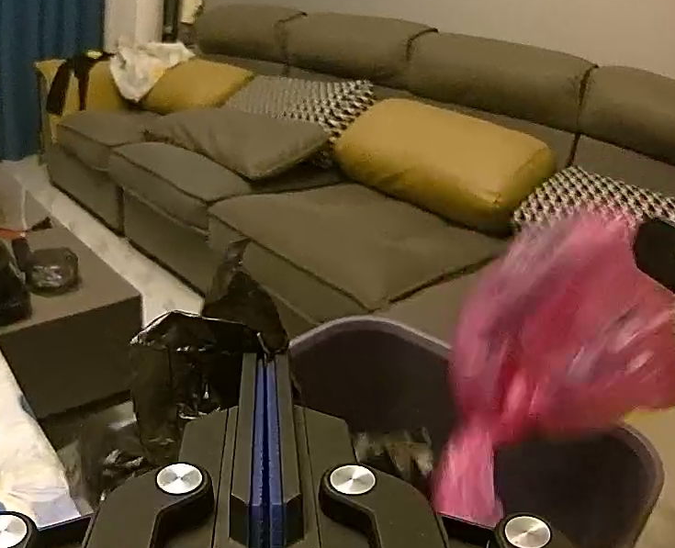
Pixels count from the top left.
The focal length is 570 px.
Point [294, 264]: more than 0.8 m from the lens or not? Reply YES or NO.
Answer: YES
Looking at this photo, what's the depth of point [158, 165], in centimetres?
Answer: Looks like 168.9 cm.
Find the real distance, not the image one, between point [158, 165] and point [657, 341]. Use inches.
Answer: Looks like 66.9 in.
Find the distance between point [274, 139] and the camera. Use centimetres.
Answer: Somewhere near 173.4 cm.
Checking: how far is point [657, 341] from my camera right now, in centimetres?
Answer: It's 17.3 cm away.
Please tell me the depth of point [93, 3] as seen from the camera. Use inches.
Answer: Depth: 112.1 in.
